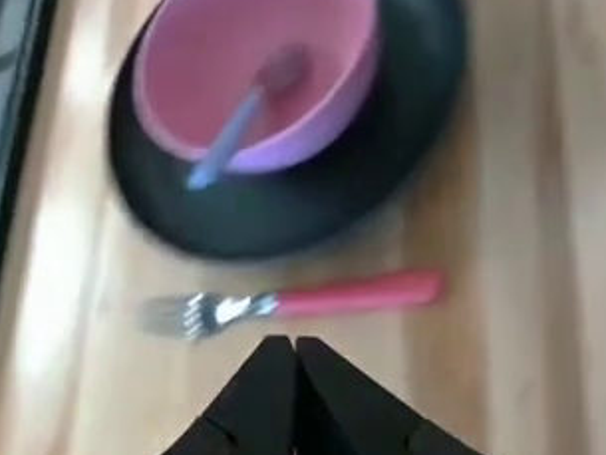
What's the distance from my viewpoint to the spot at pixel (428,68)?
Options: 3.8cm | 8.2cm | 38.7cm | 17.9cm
38.7cm
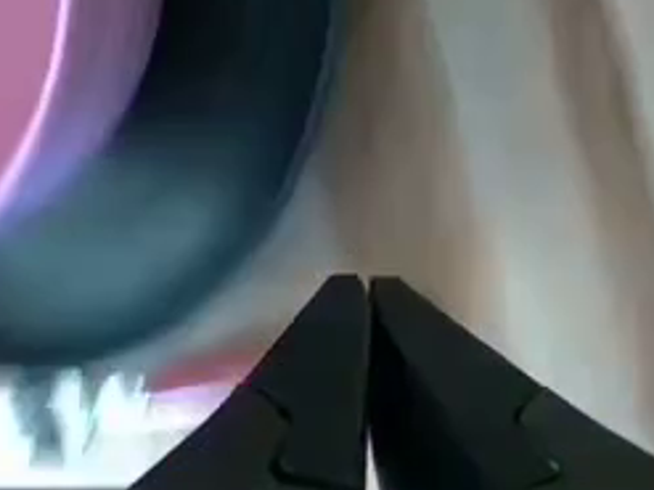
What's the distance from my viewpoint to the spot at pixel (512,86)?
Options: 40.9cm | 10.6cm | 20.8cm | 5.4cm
20.8cm
